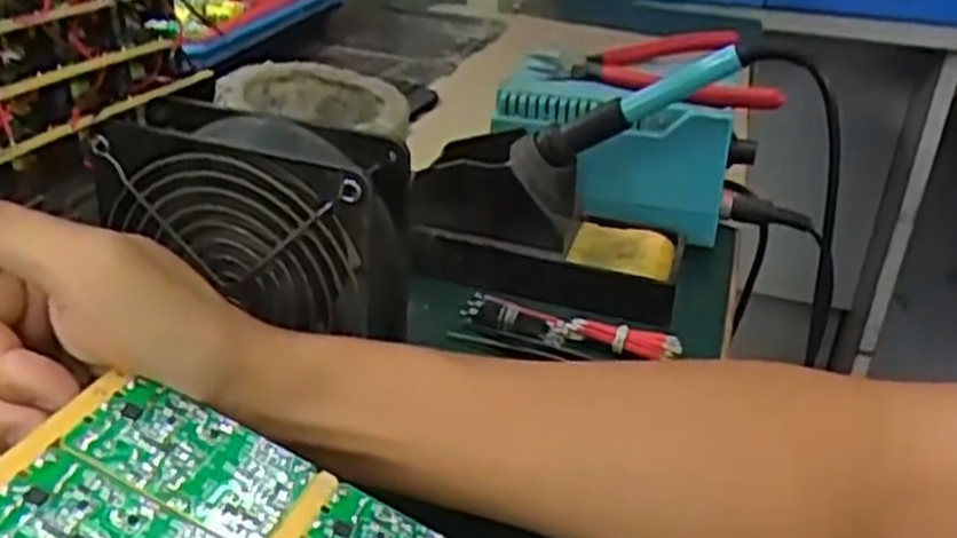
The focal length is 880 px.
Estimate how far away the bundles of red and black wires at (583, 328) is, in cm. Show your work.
Endpoints: (461, 310), (677, 356)
Actual size ~ 10.8 cm
Size in pixels = sqrt((677 - 461)**2 + (356 - 310)**2) = 221 px
Depth = focal length * actual size / size in pixels = 880 * 10.8 / 221 = 43.0 cm
